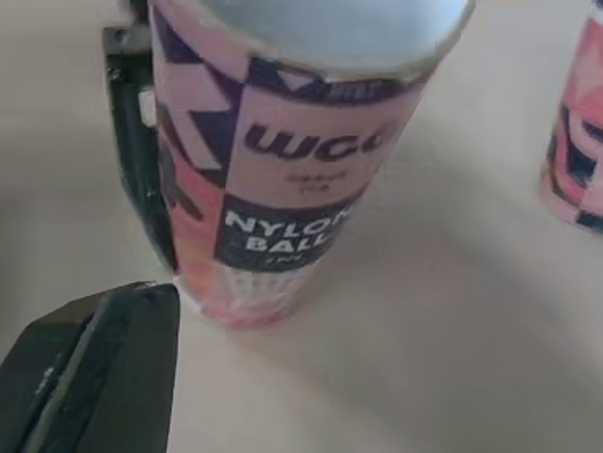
What depth would a depth sensor at the camera report for the surface at (196, 206) in cm? Answer: The distance from the camera to the surface at (196, 206) is 17.3 centimetres.
Q: distance between the surface at (90, 251) and the surface at (95, 259) in cm? Answer: Measured in 3D, the distance from the surface at (90, 251) to the surface at (95, 259) is 0.6 centimetres.
Quick one: the surface at (394, 396) or the surface at (95, 259), which is farther out from the camera? Answer: Measured from the camera, the farther of the surface at (95, 259) and the surface at (394, 396) is the surface at (95, 259).
Report the point-to-point distance between the surface at (165, 239) and the surface at (582, 131). Report lengths in cm. Answer: The surface at (582, 131) lies at a distance from the surface at (165, 239) of about 20.0 centimetres.
